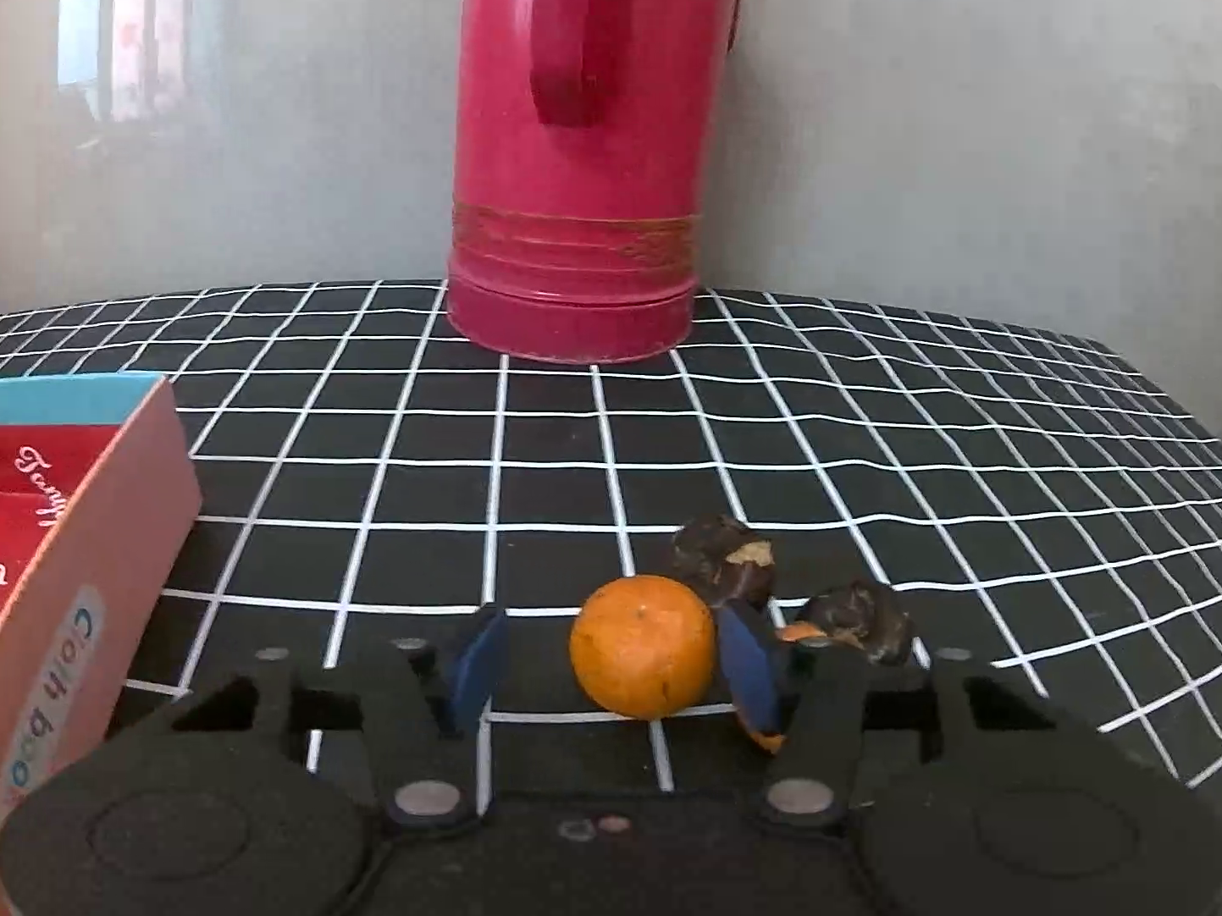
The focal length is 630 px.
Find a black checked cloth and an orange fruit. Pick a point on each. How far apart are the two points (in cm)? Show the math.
Black checked cloth: at (394, 476), depth: about 22.9 cm
Orange fruit: at (643, 640), depth: about 14.4 cm
Offset in the image plane: about 9.8 cm
Depth offset = 22.9 - 14.4 = 8.5 cm
Distance = sqrt(offset in the image plane^2 + depth offset^2) = sqrt(9.8^2 + 8.5^2) = 13.0 cm
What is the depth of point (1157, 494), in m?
0.283
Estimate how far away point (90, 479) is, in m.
0.121
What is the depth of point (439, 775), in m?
0.063
